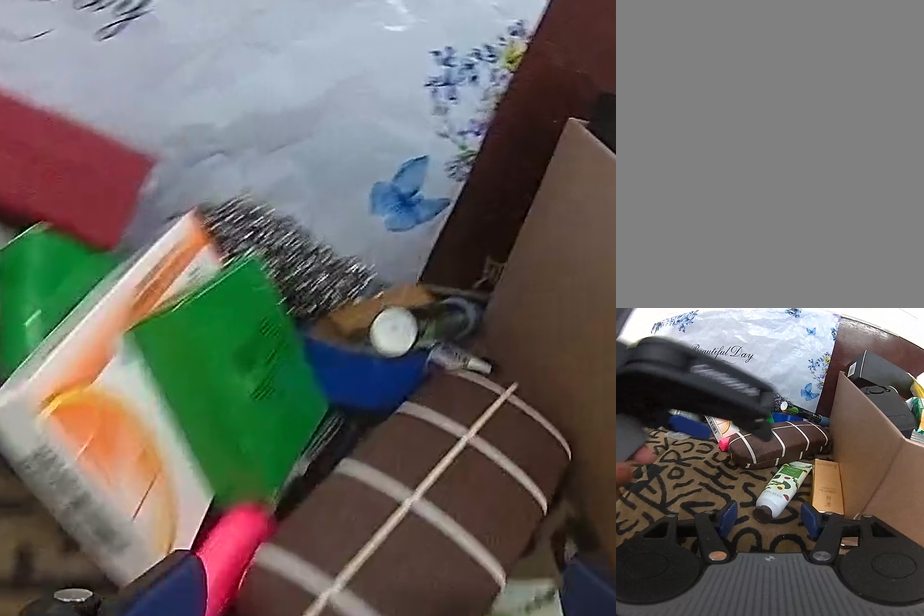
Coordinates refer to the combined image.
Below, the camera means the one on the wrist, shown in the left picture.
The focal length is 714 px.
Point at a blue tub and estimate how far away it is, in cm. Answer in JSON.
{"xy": [363, 363], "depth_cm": 24.7}
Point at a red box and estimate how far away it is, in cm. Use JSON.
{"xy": [38, 163], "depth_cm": 19.0}
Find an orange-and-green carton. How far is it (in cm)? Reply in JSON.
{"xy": [143, 392], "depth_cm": 18.6}
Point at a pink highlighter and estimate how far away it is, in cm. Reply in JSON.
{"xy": [229, 552], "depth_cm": 18.7}
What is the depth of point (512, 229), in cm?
33.8
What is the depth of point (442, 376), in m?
0.26
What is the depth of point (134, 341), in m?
0.19
